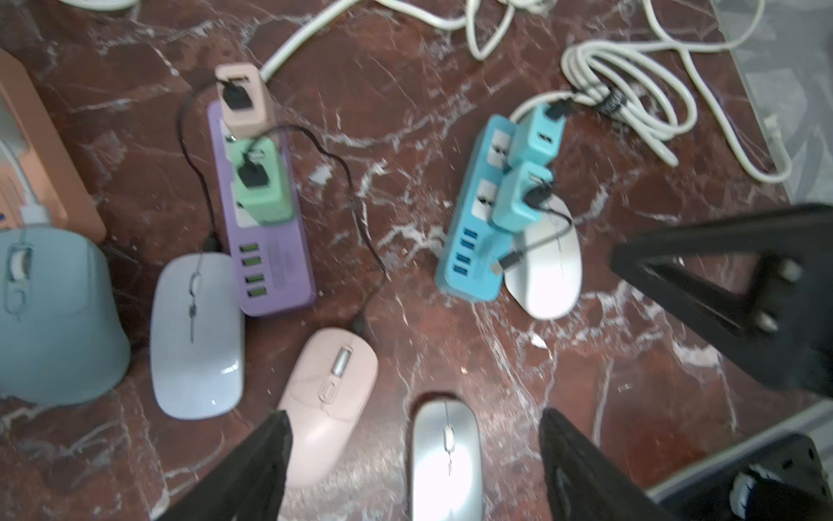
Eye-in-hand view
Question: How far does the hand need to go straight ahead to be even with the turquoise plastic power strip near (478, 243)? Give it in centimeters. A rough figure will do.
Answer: About 17 cm.

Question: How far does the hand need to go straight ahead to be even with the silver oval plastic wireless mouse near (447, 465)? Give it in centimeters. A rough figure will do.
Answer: About 7 cm.

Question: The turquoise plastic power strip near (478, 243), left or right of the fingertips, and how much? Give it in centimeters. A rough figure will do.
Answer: 6 cm to the right.

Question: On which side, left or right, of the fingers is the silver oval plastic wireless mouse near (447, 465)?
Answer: Right.

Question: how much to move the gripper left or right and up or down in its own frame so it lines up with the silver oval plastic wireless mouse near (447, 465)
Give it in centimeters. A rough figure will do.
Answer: 3 cm to the right, 14 cm down.

